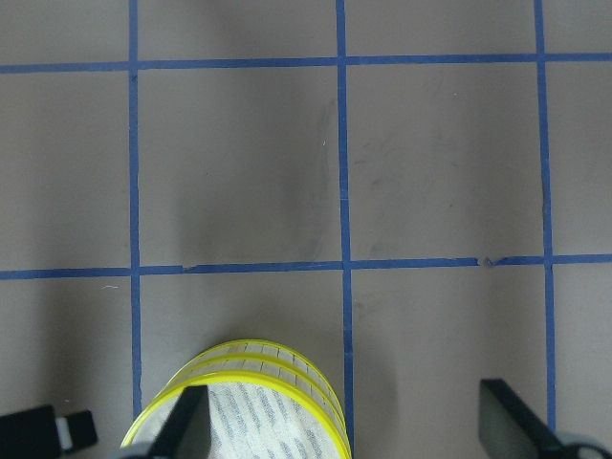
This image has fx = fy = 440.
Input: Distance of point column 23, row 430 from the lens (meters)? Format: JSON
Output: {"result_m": 0.253}
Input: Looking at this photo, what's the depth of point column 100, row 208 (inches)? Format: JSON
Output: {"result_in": 20.1}
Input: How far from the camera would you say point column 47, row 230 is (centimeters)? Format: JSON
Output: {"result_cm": 51.0}
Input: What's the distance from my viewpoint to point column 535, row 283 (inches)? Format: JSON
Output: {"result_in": 20.5}
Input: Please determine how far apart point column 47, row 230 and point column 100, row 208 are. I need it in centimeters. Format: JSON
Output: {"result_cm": 6.7}
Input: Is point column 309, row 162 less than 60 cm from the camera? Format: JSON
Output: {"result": true}
